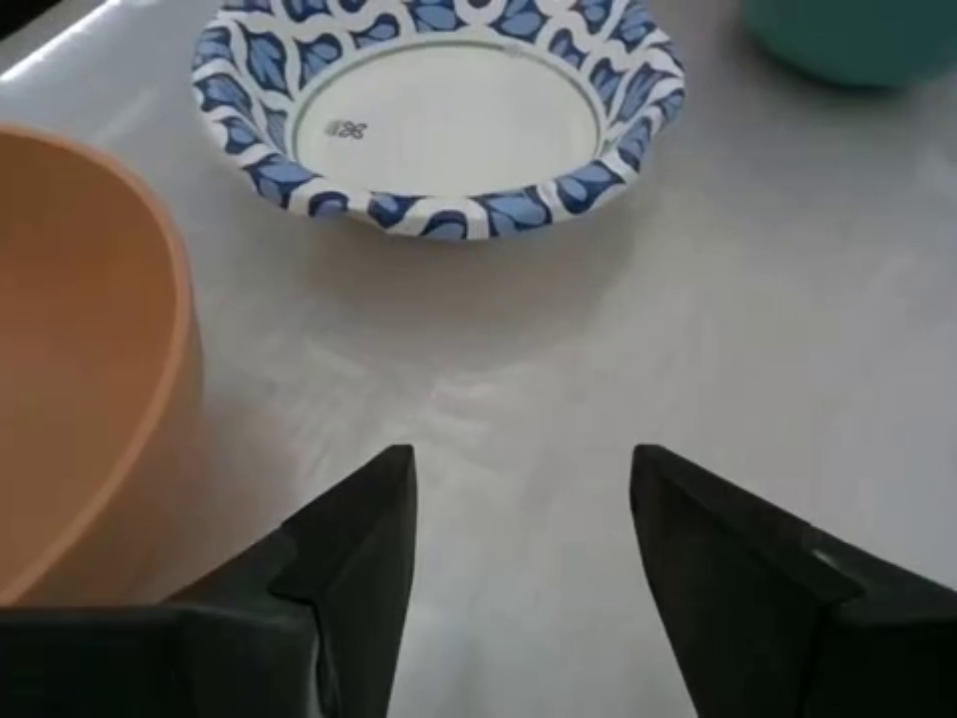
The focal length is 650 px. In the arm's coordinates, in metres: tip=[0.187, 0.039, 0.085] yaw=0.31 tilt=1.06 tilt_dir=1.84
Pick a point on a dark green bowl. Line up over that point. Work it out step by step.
Dark green bowl: at (868, 42)
Where the gripper would land: (485, 629)
Gap right in the picture ≈ 0.162 m
Gap up in the picture ≈ 0.223 m
Picture right, in the arm's axes = (cos(yaw), sin(yaw)) = (cos(0.31), sin(0.31)) = (0.952, 0.305)
Picture up, in the arm's axes = (-sin(yaw), cos(yaw)) = (-0.305, 0.952)
Move = gap right × picture right + gap up × picture up = 0.162 × (0.952, 0.305) + 0.223 × (-0.305, 0.952) = (0.086, 0.262) m
Target = tip + move = (0.187, 0.039) + (0.086, 0.262) = (0.273, 0.301) m
Length of the move = √(0.086² + 0.262²) = 0.276 m
Lined up already (within 0.02 m)? 0.276 ≥ 0.02, so no
